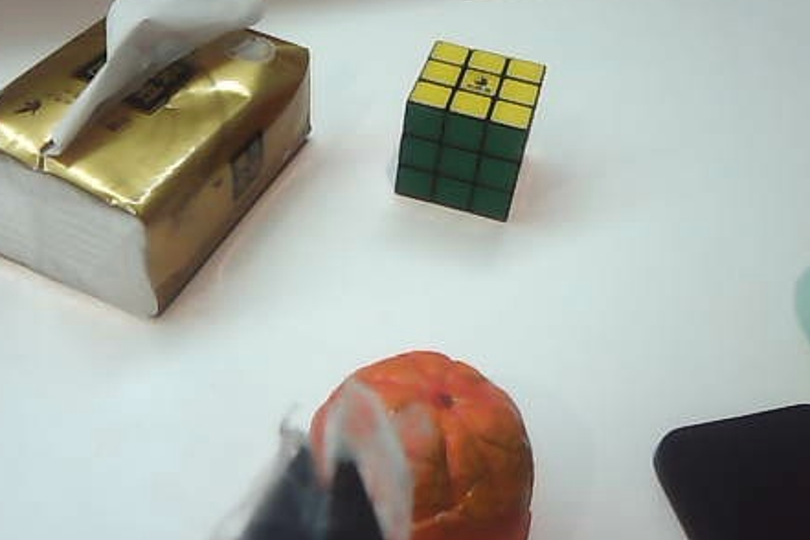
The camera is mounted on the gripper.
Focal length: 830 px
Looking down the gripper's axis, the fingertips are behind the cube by 282 millimetres.
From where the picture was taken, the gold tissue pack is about 310 millimetres away.
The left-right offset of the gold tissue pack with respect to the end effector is 98 millimetres to the left.
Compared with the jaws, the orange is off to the right.
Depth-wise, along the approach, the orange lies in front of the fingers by 99 millimetres.
